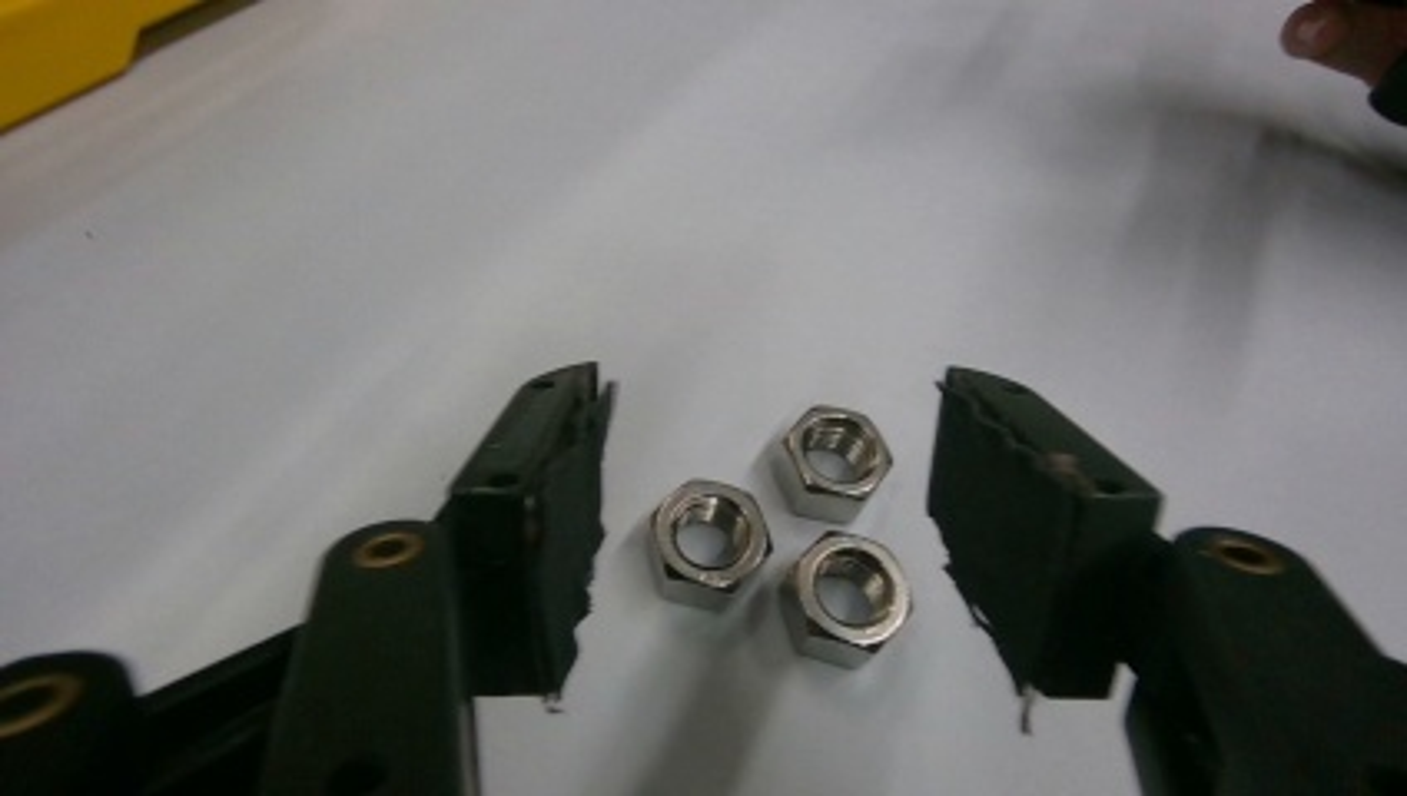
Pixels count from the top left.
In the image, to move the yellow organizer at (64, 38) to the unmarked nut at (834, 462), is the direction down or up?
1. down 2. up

1.

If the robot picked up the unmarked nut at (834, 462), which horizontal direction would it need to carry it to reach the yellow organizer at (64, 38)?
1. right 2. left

2.

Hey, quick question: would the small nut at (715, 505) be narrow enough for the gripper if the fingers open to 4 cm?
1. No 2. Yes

2.

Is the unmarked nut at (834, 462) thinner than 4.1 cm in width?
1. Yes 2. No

1.

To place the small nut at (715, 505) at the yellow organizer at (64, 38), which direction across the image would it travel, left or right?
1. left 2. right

1.

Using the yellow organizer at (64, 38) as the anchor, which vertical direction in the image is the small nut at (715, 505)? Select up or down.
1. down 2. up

1.

